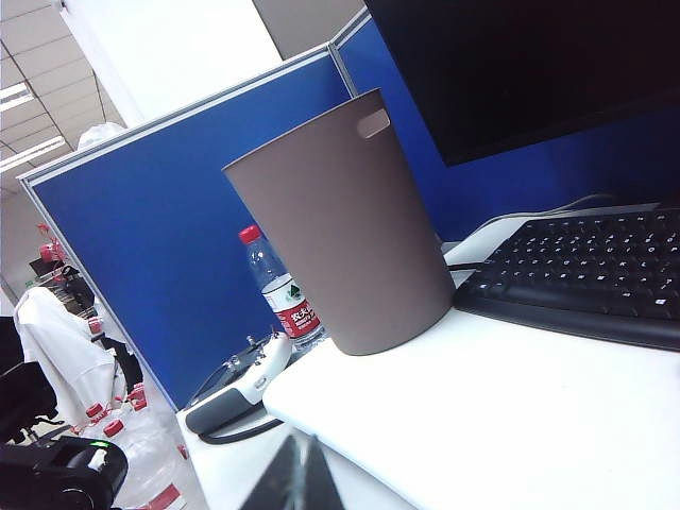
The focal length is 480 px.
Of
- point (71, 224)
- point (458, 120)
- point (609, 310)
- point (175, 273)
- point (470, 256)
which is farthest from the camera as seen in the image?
point (175, 273)

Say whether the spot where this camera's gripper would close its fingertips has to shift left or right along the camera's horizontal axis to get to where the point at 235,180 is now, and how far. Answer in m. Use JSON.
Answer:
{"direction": "left", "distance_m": 0.103}

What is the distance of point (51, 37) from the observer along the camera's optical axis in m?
4.254

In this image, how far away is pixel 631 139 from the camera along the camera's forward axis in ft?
1.767

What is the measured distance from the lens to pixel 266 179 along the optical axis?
18.13 inches

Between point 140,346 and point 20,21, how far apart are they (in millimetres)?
4365

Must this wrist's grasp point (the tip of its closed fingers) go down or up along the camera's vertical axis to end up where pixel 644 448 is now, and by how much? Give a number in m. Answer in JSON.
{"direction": "down", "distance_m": 0.071}

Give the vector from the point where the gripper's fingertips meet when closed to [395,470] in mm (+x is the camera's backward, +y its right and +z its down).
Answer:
(-246, 44, 116)

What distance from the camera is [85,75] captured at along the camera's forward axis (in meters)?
5.009

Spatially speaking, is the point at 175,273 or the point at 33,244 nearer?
the point at 175,273

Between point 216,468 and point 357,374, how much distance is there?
0.684ft

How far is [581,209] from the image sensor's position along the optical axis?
614 millimetres

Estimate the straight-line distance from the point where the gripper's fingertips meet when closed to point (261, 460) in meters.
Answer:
0.472

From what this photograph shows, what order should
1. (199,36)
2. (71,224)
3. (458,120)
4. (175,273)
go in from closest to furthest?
(458,120) < (71,224) < (175,273) < (199,36)

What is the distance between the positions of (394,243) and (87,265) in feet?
1.734

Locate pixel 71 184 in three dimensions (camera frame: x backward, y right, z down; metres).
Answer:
(-0.743, -0.420, -0.106)

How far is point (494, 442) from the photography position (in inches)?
12.75

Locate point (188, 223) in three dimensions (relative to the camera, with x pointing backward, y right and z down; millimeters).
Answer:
(-827, -269, -51)

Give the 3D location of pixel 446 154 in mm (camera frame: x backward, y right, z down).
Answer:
(-575, 120, -118)

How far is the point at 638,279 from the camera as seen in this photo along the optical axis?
0.367 m

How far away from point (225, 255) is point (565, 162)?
0.562 meters

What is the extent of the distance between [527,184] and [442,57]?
274 mm

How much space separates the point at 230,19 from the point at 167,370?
5.474 feet

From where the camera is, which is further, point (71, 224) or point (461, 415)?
point (71, 224)

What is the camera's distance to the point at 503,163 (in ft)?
2.340

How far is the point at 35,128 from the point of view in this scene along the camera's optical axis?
5.407 metres

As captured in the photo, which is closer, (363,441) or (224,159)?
(363,441)
